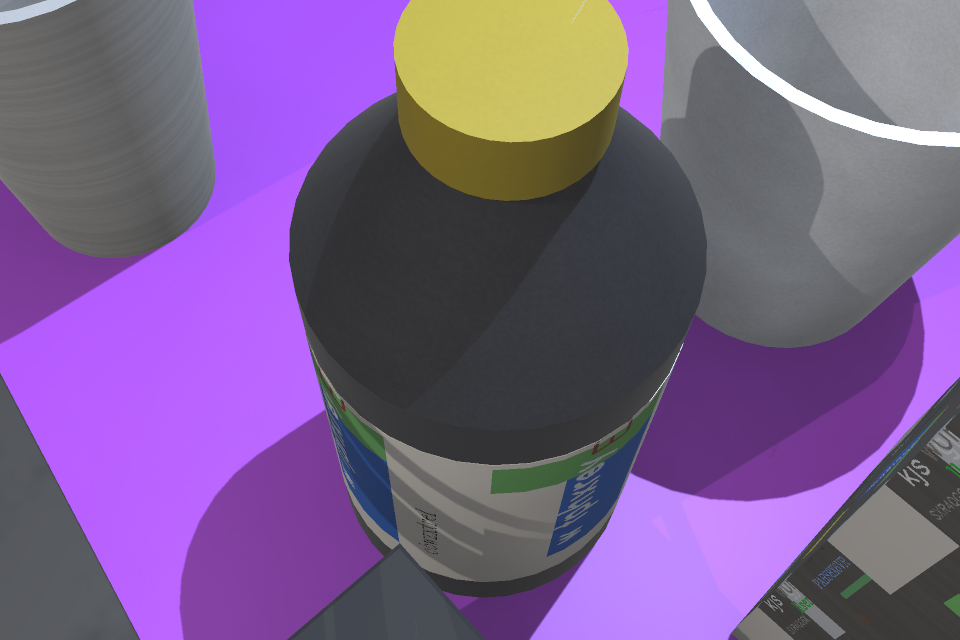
At what distance from the camera does the bottle seen at (495,289) appear? Round it. 16 cm
What's the distance from my viewpoint to the spot at pixel (850,384)? Round it. 29 cm
Now determine: the spot at pixel (443,378) or the spot at pixel (797,226), which is farther from the camera? the spot at pixel (797,226)
